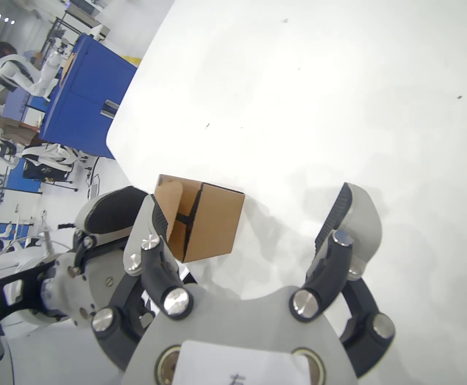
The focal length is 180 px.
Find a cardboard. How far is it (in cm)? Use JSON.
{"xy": [201, 214], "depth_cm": 17.8}
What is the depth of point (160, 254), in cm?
7.6
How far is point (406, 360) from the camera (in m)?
0.126
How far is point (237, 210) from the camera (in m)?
0.228
